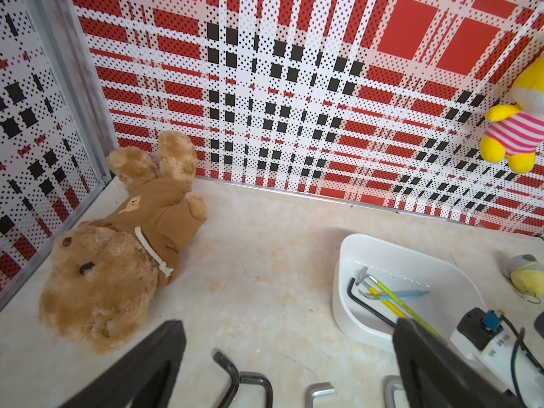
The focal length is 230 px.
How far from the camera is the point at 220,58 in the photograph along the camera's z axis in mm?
408

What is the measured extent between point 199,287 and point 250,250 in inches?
4.16

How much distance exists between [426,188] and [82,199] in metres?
0.82

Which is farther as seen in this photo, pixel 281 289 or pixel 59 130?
pixel 59 130

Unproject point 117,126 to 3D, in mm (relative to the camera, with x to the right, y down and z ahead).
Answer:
(-324, -155, 507)

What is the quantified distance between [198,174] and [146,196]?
245 mm

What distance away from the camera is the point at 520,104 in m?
0.36

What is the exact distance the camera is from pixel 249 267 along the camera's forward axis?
1.341 ft

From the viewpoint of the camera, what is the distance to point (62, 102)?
0.42 meters

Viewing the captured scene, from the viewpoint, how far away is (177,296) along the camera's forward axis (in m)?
0.36

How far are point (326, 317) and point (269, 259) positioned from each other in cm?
13.3

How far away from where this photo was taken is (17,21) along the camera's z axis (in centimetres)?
32.9

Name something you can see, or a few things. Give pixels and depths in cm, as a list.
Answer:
- brown teddy bear (117,254): 28.1 cm

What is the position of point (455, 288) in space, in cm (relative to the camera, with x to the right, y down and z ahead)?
(34.4, 14.7, 40.7)

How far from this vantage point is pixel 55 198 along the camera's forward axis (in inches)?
17.25

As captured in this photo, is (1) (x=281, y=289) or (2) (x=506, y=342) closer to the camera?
(2) (x=506, y=342)

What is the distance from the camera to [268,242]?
0.45 meters

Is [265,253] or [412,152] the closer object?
[265,253]
